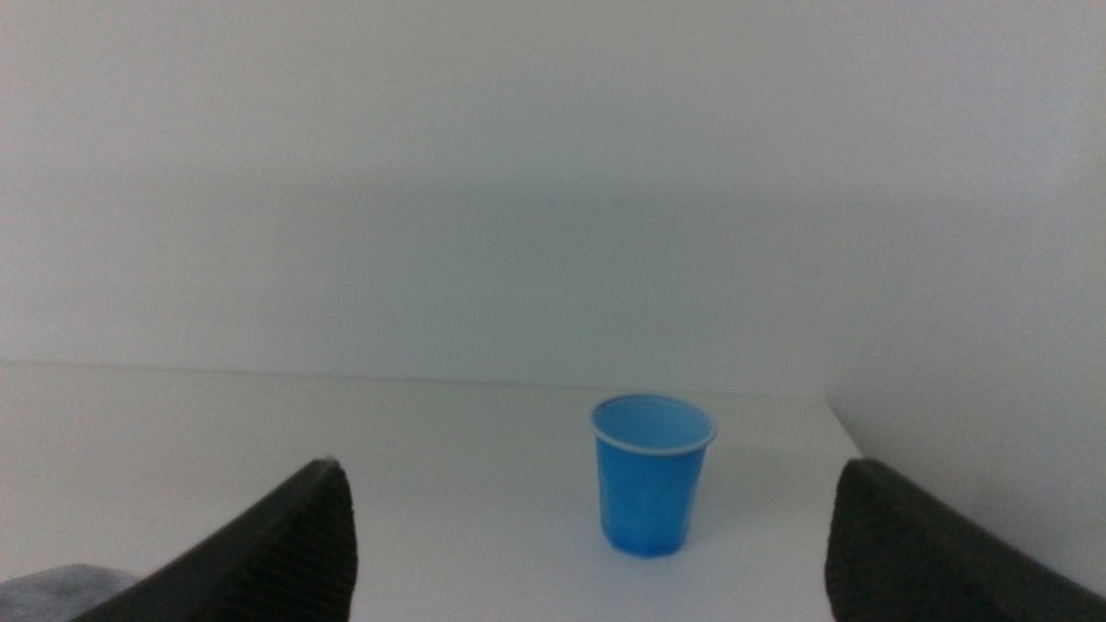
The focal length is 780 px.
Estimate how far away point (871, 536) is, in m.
0.105
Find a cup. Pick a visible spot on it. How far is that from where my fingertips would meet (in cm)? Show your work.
Where the fingertips would meet: at (589, 525), depth ≈ 11.9 cm
Cup: at (654, 431), depth ≈ 46.5 cm
Ahead = object depth − fingertip depth = 46.5 − 11.9 = 34.6 cm
Right of the fingertips ≈ 6.0 cm
Down from the fingertips ≈ 3.7 cm
Total distance = √(ahead² + right² + down²) = √(34.6² + 6.0² + 3.7²) = 35.3 cm
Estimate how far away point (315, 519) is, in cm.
10.0
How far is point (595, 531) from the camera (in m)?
0.472
